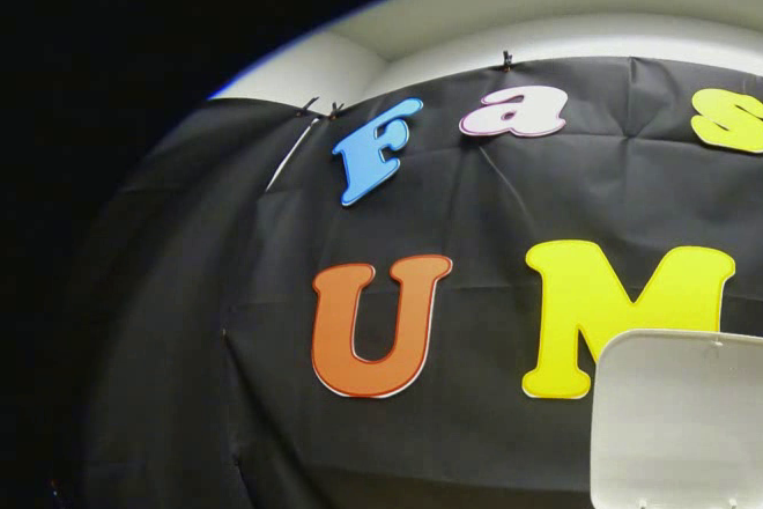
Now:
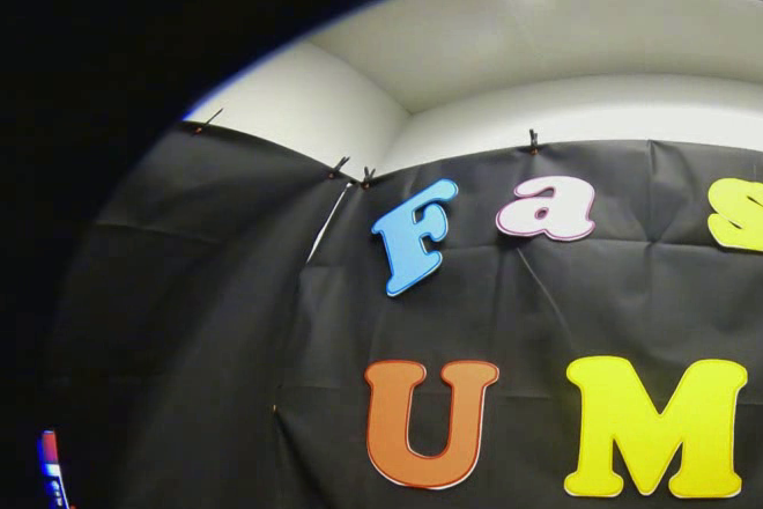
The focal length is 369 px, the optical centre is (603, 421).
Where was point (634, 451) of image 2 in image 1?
[602, 344]
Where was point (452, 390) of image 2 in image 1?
[401, 287]
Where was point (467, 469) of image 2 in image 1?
[415, 371]
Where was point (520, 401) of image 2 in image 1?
[475, 293]
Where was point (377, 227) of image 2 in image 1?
[338, 148]
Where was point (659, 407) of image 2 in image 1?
[632, 295]
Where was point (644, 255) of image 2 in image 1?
[619, 148]
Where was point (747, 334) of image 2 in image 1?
[734, 227]
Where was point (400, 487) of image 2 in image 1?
[344, 398]
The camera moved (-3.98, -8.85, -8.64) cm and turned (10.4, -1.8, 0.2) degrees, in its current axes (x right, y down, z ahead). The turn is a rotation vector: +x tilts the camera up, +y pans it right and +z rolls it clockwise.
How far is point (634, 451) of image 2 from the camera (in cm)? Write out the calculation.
Same point in image 1: (602, 344)
Lens distortion: too large to triangulate
Depth ≈ 66.9 cm
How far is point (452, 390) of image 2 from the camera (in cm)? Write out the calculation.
Same point in image 1: (401, 287)
Lens distortion: too large to triangulate
Depth ≈ 65.2 cm
